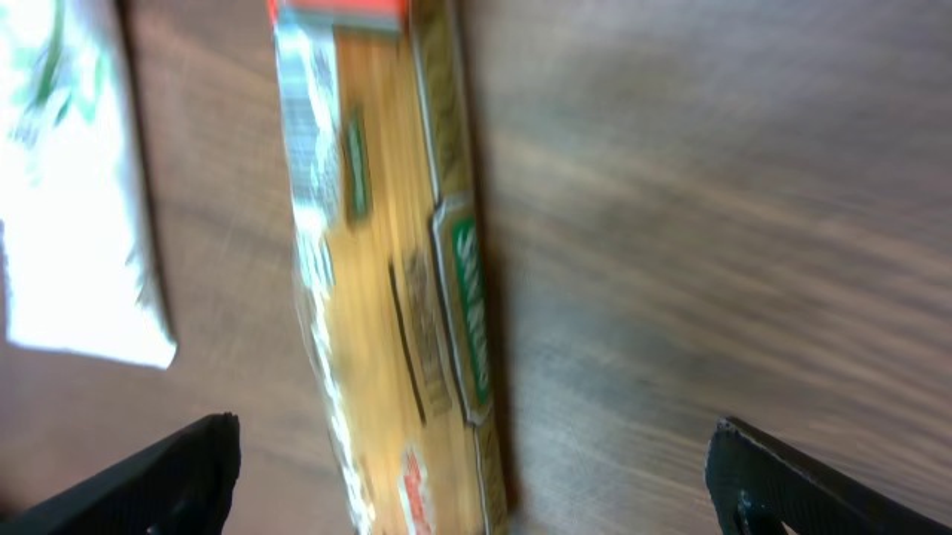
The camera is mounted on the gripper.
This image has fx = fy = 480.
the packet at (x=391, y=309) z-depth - 14.2 cm.
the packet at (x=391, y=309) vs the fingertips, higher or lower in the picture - Higher.
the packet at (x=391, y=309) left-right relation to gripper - Left.
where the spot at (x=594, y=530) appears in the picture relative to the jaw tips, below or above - Below.
